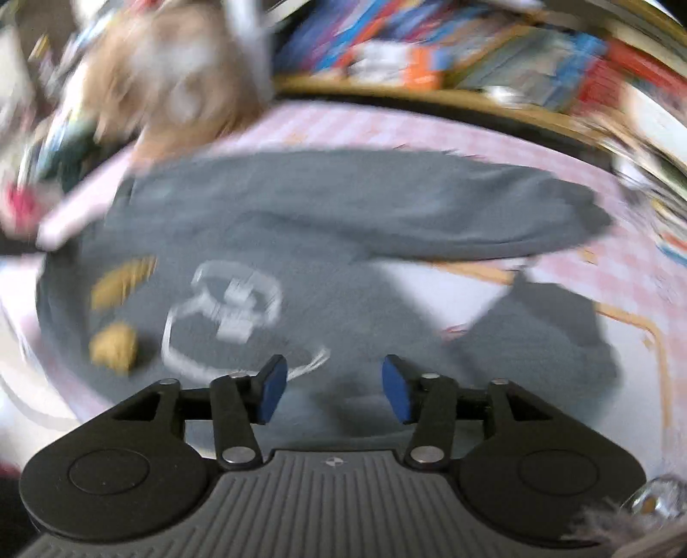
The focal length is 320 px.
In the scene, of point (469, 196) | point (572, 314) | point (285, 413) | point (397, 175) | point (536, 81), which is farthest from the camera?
point (536, 81)

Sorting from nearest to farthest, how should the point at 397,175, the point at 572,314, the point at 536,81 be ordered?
the point at 572,314
the point at 397,175
the point at 536,81

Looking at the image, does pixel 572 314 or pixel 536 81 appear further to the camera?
pixel 536 81

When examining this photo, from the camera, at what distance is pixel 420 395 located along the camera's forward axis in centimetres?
8.6

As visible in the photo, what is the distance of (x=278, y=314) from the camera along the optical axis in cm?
22.6

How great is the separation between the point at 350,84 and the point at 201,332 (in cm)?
50.8

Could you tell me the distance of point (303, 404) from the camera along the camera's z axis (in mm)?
188

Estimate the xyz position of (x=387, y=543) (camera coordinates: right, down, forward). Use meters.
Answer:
(0.008, 0.038, 0.035)

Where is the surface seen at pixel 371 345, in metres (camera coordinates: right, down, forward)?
(0.028, 0.041, 0.216)

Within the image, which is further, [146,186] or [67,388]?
[146,186]

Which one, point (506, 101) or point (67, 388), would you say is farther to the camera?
point (506, 101)

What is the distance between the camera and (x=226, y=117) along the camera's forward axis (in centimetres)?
46.6

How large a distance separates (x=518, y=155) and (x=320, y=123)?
317 millimetres

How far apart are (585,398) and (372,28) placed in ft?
2.074

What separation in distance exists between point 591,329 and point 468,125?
399 millimetres

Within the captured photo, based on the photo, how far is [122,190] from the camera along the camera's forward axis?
363mm

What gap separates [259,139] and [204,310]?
33.5cm

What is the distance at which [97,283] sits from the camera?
0.870 ft

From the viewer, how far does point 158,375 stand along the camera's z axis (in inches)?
8.14

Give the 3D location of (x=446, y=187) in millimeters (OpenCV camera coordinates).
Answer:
(119, -101, 305)

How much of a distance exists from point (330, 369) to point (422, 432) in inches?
5.68

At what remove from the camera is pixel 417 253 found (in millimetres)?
266

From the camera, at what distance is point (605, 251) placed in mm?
259
